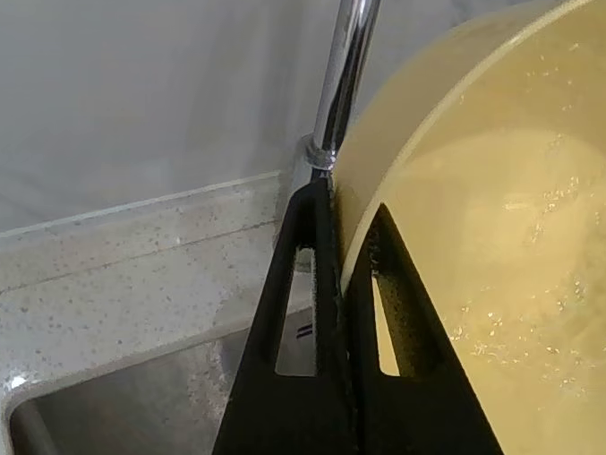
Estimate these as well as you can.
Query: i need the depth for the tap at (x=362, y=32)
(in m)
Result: 0.408 metres
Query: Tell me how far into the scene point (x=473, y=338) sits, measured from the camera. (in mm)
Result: 183 millimetres
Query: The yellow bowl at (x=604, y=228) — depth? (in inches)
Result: 7.1 inches
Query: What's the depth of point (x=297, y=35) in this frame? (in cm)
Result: 48.0 centimetres
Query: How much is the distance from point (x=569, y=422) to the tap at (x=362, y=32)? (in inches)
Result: 12.2 inches
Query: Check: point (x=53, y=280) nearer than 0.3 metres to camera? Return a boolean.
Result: false
